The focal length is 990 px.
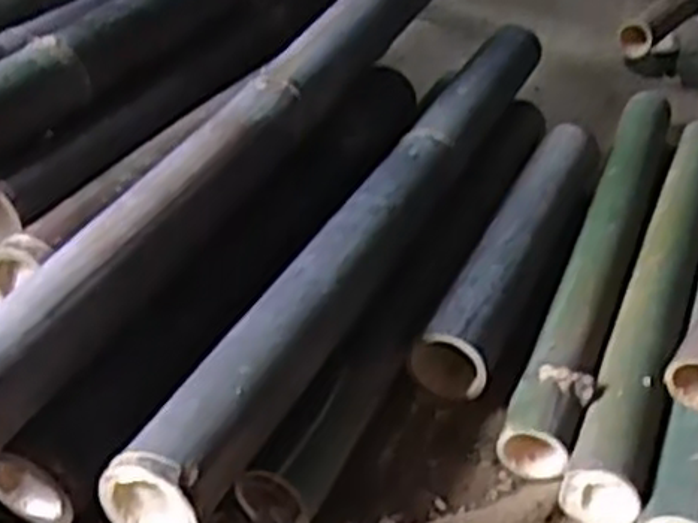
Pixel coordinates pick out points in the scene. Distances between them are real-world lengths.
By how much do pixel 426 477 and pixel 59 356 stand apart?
0.310 meters

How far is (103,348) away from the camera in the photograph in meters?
0.717

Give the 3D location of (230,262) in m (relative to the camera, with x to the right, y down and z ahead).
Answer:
(-0.101, 0.001, 0.848)

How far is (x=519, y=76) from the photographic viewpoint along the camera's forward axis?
1171 millimetres

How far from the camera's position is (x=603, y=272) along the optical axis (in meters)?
0.948

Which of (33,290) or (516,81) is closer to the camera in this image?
(33,290)

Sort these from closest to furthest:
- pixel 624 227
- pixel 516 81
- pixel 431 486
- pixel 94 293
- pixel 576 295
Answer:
pixel 94 293
pixel 431 486
pixel 576 295
pixel 624 227
pixel 516 81

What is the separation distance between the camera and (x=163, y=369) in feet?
2.582

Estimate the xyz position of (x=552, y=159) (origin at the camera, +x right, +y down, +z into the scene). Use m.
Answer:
(0.220, -0.111, 1.078)

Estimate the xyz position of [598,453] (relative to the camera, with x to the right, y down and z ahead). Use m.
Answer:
(0.189, 0.145, 0.756)

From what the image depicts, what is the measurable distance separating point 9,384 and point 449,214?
0.492 metres

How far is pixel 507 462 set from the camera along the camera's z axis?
0.815 meters

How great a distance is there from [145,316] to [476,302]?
0.936 feet

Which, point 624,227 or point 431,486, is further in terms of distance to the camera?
point 624,227

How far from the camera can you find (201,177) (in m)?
0.797

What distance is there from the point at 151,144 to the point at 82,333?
9.41 inches

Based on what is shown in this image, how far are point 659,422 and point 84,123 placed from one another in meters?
0.556

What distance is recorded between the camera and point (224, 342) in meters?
0.721

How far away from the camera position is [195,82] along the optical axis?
3.109 ft

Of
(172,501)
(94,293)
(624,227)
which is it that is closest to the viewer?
(172,501)

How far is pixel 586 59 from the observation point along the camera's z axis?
4.601 feet

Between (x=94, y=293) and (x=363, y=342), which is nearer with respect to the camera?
(x=94, y=293)

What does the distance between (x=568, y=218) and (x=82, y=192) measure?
50.3 centimetres
